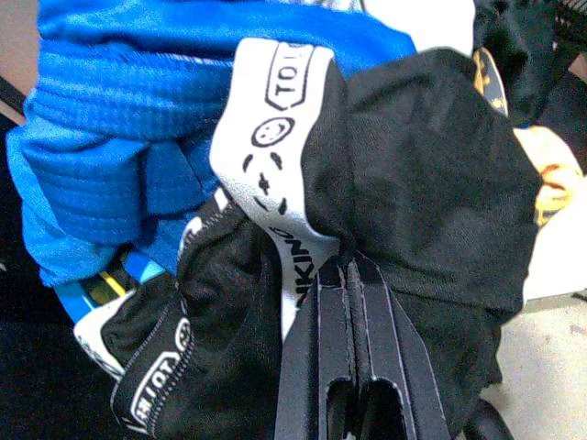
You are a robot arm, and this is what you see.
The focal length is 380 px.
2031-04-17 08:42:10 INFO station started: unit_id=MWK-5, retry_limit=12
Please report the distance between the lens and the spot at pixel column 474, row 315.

11.5 centimetres

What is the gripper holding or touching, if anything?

Black fabric with a white band

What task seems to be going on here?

Picking up clothes from a pile

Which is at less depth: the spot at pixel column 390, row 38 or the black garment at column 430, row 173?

the black garment at column 430, row 173

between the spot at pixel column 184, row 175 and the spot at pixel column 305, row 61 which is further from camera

the spot at pixel column 184, row 175

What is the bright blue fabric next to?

The bright blue fabric is next to black fabric with a white printed band.

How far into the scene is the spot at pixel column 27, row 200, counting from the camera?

15.6 centimetres

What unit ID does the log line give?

The log line gives the unit ID as MWK-5.

